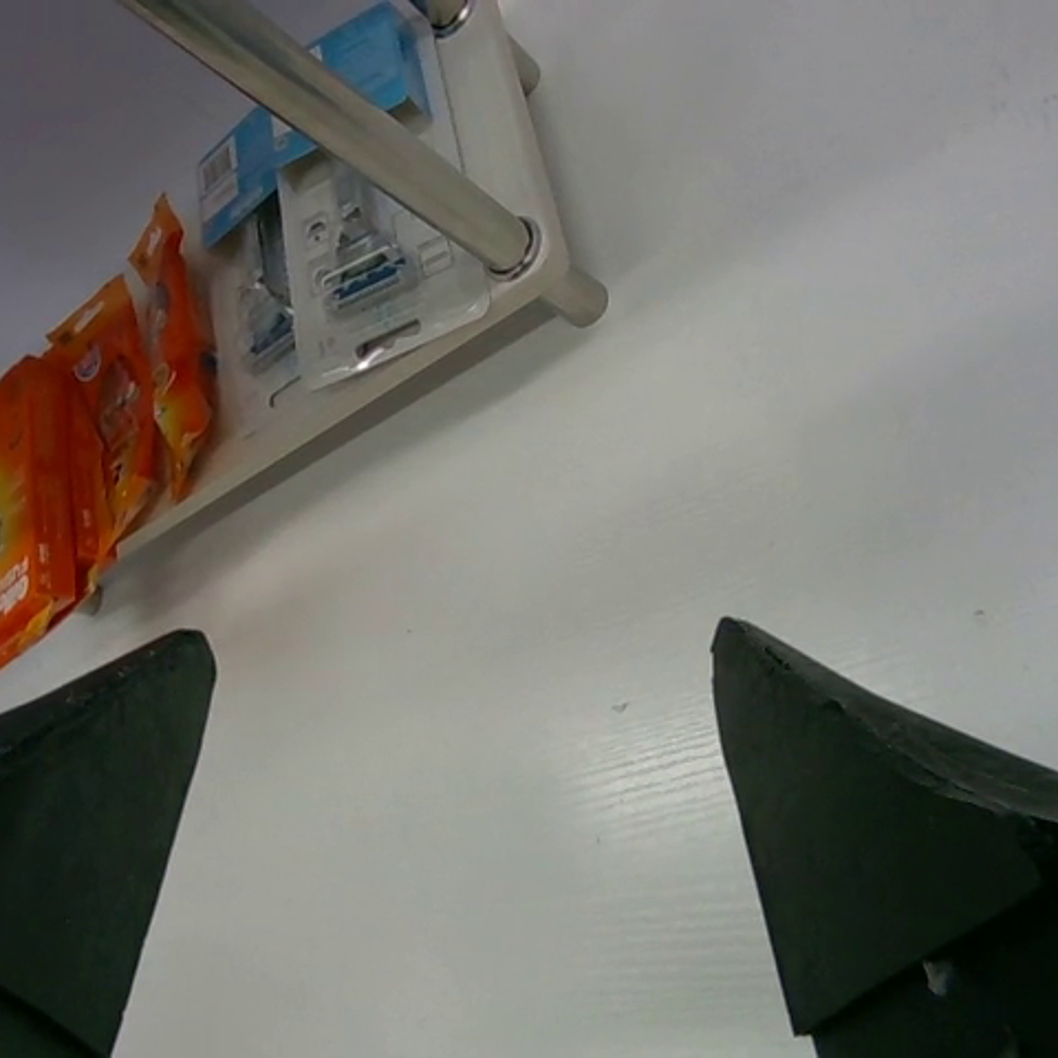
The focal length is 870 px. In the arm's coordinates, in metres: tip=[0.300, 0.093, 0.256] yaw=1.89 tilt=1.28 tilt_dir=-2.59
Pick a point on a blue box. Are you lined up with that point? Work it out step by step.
Blue box: pixel (369, 49)
Going straight down, the gripper lands at: (864, 742)
Error right in the image: about -0.154 m
Error up in the image: about 0.341 m
Image right, in the arm's axes = (cos(yaw), sin(yaw)) = (cos(1.89), sin(1.89)) = (-0.314, 0.949)
Image up, in the arm's axes = (-sin(yaw), cos(yaw)) = (-0.949, -0.314)
Move = error right * image right + error up * image up = -0.154 * (-0.314, 0.949) + 0.341 * (-0.949, -0.314) = (-0.275, -0.253) m
New position = tip + move = (0.300, 0.093) + (-0.275, -0.253) = (0.025, -0.160) m
Distance to move = sqrt((-0.275)^2 + (-0.253)^2) = 0.374 m
Lined up (within 0.02 m)? 0.374 >= 0.02, so no
